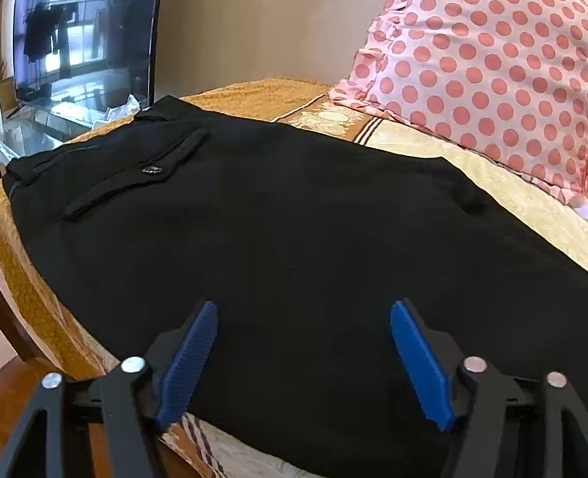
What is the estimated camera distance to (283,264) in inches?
5.67

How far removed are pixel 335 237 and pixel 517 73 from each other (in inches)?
17.86

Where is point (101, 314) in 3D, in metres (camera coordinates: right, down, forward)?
(-0.077, 0.031, 0.103)

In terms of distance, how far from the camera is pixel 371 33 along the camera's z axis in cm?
47.0

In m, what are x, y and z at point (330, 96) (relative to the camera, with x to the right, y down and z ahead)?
(0.060, -0.237, 0.472)

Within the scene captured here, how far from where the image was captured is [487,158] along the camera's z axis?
0.411 m

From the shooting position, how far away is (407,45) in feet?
1.308

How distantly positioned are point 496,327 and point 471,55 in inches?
17.22

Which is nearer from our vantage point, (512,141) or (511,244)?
(511,244)

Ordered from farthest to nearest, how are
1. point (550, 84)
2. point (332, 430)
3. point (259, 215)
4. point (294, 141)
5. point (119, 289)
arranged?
1. point (550, 84)
2. point (294, 141)
3. point (259, 215)
4. point (119, 289)
5. point (332, 430)

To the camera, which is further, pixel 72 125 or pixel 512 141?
pixel 72 125

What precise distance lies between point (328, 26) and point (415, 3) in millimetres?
212

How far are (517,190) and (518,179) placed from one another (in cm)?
6.2

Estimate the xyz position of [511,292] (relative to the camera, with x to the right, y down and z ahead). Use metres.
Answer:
(0.134, 0.035, 0.153)

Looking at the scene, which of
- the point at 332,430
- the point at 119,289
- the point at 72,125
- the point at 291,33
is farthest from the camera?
the point at 72,125

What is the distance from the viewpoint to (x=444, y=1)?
13.61 inches

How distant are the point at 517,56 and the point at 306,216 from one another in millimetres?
471

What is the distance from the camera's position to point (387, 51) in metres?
0.435

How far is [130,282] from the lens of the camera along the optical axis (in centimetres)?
11.6

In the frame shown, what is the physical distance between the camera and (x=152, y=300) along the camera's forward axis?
113 millimetres

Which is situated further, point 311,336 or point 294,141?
point 294,141

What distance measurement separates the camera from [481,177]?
336mm

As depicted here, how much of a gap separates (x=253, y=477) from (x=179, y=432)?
45 millimetres
